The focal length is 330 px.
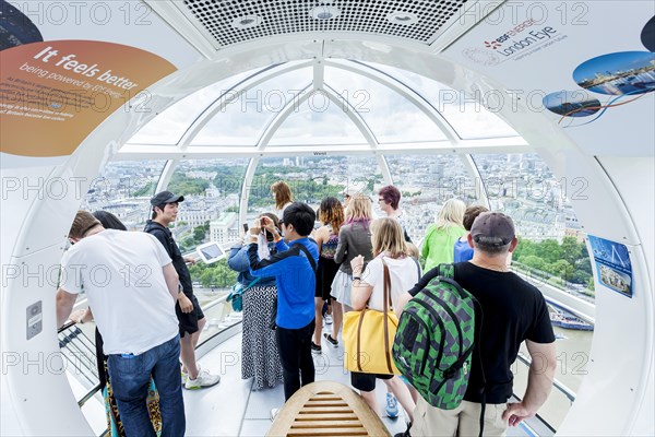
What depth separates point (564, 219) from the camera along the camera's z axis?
4164 mm

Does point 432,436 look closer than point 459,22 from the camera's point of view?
No

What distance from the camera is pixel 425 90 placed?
486 centimetres

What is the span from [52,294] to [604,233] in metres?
3.30

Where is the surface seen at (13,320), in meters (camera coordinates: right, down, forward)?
(-1.48, 0.48, 1.56)

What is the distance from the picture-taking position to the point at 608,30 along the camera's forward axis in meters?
1.19

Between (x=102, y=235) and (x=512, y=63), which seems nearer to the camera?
(x=512, y=63)

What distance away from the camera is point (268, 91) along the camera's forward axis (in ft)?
16.1

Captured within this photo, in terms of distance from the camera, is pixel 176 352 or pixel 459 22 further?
pixel 176 352

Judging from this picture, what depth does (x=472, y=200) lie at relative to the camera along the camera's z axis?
5660mm

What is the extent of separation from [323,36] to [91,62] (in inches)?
42.2

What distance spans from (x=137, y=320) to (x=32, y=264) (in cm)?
67

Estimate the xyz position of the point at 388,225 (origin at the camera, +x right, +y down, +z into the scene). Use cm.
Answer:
(47, 6, 258)

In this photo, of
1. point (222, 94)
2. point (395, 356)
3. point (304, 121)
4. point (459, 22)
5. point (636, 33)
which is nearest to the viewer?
point (636, 33)

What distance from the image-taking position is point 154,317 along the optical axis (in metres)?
2.14

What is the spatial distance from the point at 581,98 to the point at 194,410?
391 centimetres

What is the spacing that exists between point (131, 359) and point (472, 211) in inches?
113

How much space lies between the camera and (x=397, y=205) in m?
3.79

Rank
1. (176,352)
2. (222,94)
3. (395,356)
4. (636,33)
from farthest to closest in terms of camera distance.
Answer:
(222,94)
(176,352)
(395,356)
(636,33)

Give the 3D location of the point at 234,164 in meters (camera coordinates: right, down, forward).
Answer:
(-1.51, -0.88, 5.35)

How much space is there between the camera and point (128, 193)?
4.27 meters

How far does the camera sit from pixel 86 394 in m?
2.39

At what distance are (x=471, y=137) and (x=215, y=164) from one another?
152 inches
